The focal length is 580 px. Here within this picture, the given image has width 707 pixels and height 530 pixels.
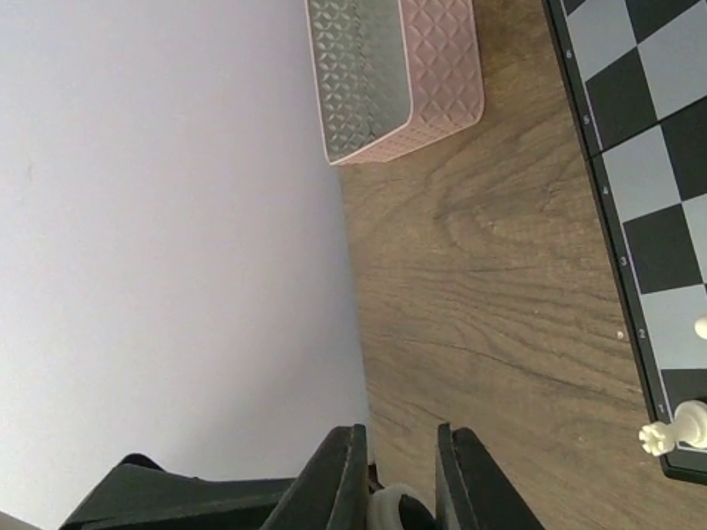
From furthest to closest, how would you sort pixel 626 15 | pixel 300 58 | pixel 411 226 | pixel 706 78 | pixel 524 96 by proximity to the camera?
pixel 300 58
pixel 411 226
pixel 524 96
pixel 626 15
pixel 706 78

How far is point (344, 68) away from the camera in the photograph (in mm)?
497

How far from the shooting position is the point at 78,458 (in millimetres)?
599

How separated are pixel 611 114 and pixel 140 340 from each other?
525 mm

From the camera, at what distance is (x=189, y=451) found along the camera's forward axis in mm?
634

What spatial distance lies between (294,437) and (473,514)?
25.02 inches

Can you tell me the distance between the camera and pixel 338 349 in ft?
2.254

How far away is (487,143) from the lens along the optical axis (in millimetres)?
352

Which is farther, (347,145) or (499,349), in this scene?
(347,145)

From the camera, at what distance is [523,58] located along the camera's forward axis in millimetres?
308

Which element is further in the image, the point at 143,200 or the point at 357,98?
the point at 143,200

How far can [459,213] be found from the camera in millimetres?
395

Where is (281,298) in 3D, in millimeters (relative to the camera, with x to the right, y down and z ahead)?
(-81, 38, 664)

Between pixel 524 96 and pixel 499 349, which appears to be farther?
pixel 499 349

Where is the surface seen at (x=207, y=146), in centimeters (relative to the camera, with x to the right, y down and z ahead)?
(-15.9, -12.9, 63.8)

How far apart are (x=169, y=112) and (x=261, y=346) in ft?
0.895

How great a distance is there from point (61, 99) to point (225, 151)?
0.166 metres

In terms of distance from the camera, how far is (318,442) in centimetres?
68.1

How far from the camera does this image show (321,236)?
67.9 cm

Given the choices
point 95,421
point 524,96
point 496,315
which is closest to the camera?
point 524,96

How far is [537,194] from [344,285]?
1.302ft

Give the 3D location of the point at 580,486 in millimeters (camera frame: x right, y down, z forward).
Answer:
(127, 124, 315)

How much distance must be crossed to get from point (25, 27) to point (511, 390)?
570 mm
